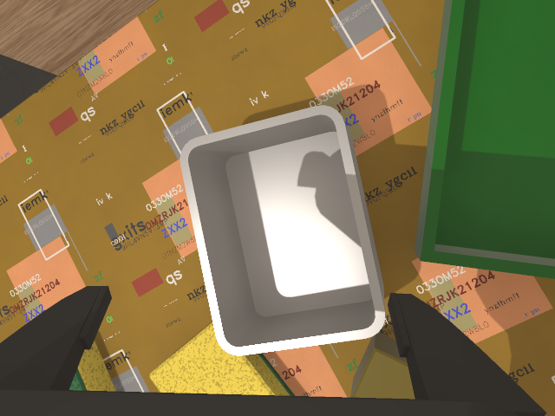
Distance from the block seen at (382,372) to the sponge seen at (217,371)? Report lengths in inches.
4.6 in
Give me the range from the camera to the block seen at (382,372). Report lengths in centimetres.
28.0 cm
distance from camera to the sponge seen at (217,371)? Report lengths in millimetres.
317 mm
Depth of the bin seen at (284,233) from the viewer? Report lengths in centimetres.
32.9 cm
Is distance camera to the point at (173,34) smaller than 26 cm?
No
